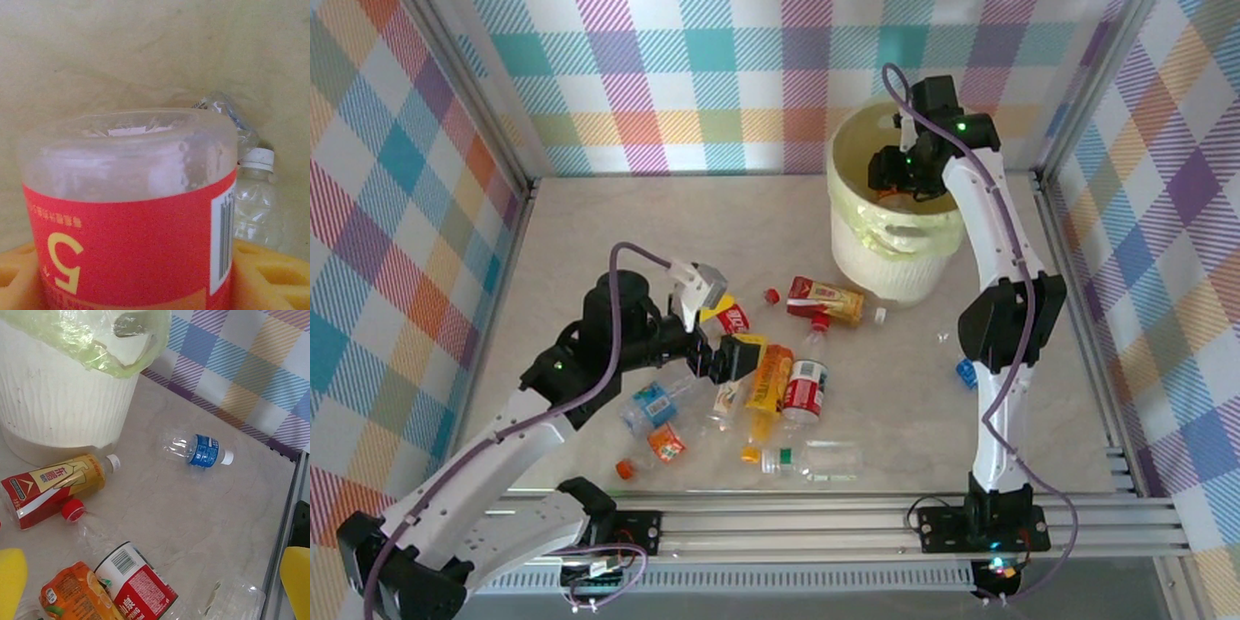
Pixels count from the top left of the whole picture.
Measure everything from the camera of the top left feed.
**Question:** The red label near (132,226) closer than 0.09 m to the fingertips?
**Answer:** Yes

